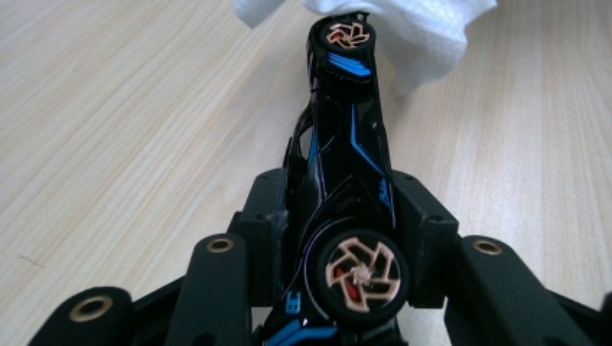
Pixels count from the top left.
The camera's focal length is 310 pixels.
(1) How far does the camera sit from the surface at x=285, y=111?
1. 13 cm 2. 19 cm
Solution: 2. 19 cm
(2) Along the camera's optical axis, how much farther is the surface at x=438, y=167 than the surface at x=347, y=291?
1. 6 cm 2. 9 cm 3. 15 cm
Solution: 2. 9 cm
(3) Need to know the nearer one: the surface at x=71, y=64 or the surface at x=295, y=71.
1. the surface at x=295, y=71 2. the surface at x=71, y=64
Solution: 1. the surface at x=295, y=71
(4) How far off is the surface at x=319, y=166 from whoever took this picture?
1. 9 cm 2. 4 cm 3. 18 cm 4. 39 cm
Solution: 1. 9 cm
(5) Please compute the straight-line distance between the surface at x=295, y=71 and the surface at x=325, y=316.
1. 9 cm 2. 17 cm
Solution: 2. 17 cm
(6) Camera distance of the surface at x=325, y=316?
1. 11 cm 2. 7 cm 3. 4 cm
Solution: 2. 7 cm
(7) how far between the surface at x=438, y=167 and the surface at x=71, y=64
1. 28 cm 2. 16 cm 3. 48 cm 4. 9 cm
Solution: 1. 28 cm
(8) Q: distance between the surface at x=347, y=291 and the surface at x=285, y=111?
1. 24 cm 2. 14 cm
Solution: 2. 14 cm
